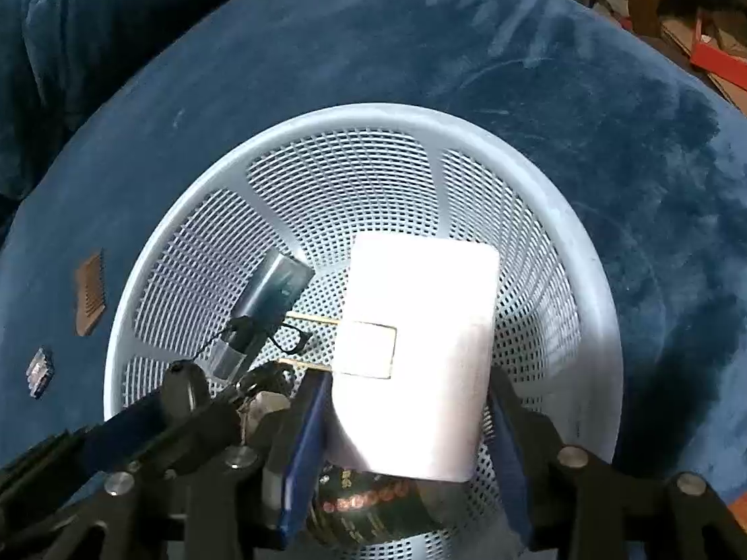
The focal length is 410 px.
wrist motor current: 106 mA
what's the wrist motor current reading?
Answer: the wrist motor current is 106 mA.
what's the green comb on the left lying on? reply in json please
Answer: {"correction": "the comb is brown, not green", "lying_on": "blue fabric"}
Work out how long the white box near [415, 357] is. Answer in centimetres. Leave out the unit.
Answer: 6.4
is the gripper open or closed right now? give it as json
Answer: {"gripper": "open"}
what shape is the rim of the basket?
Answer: the basket's rim is round.
